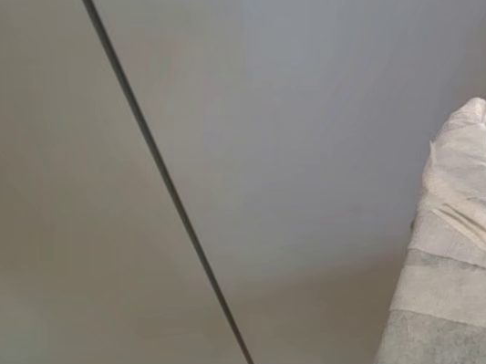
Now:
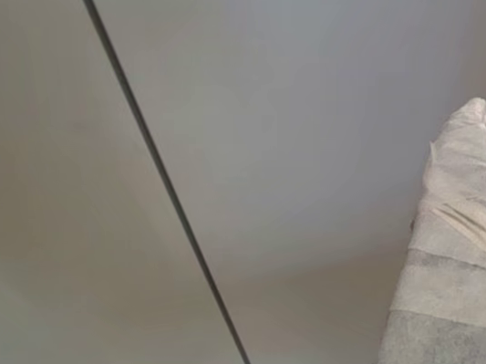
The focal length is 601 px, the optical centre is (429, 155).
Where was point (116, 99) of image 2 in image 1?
out of view
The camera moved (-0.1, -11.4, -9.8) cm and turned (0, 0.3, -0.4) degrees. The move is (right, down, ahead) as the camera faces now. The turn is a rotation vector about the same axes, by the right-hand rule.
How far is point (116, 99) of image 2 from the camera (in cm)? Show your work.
Match in image 1: out of view, so can't triangulate
Estimated depth ≈ 30.7 cm
